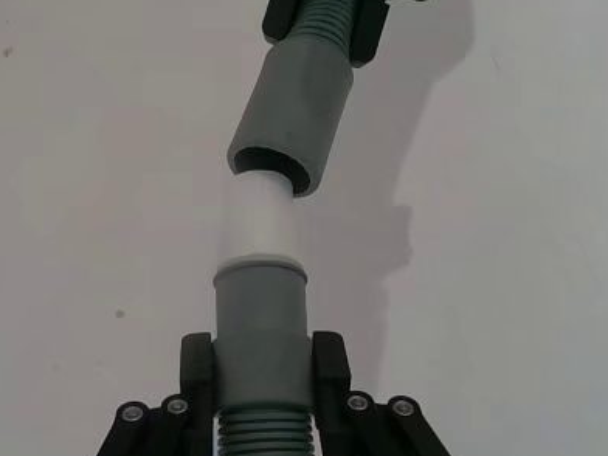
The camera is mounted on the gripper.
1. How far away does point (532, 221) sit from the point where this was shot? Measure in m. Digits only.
0.213
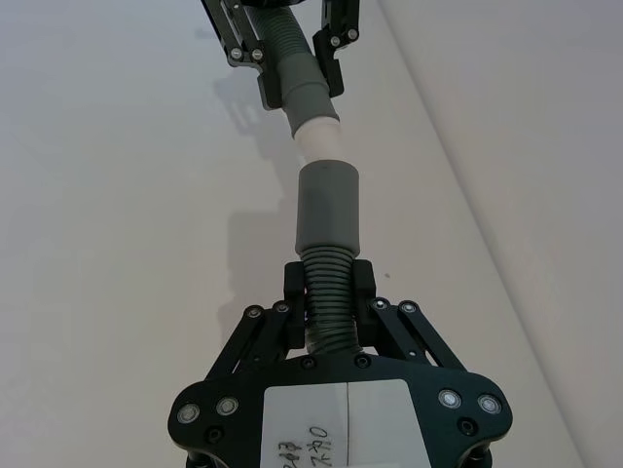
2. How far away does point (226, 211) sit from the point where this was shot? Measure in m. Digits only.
0.296
